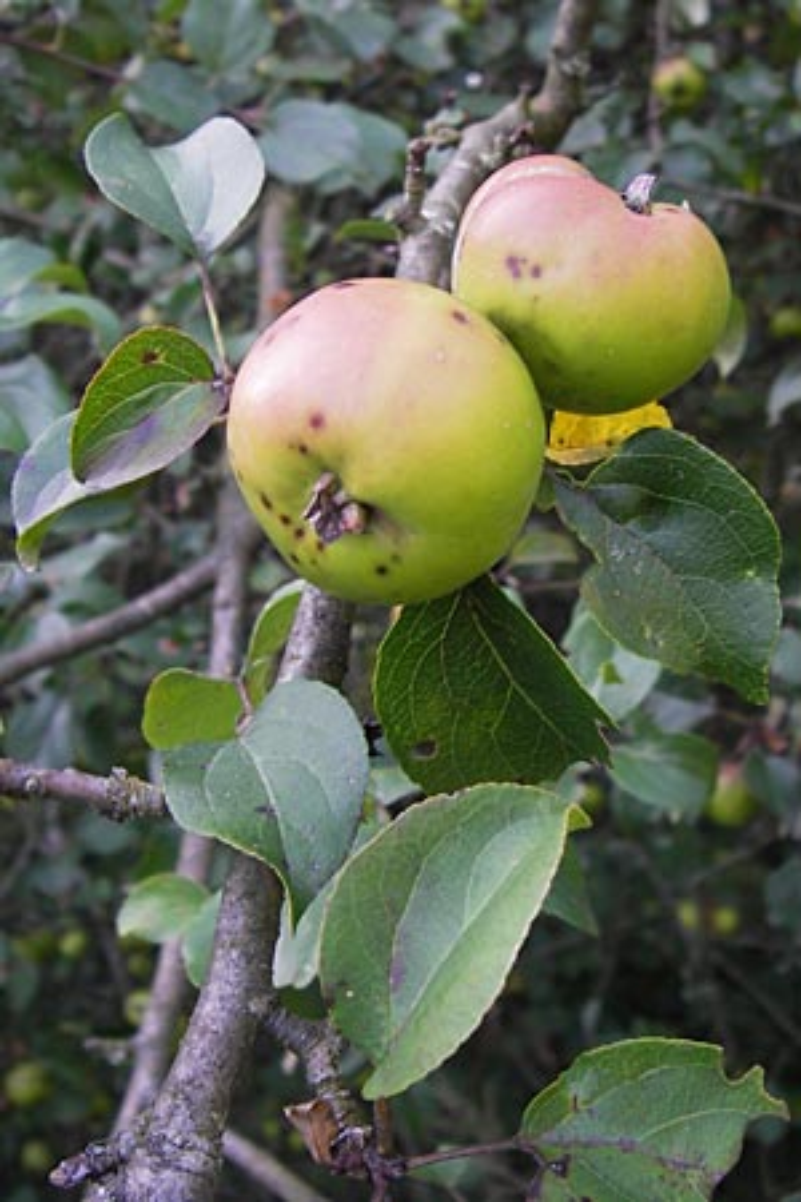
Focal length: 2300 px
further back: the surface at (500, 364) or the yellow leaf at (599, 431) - the yellow leaf at (599, 431)
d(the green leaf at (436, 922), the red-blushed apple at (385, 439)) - 91 mm
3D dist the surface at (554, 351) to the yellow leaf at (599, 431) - 71 mm
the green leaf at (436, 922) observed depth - 429 mm
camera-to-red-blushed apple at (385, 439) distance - 411 mm
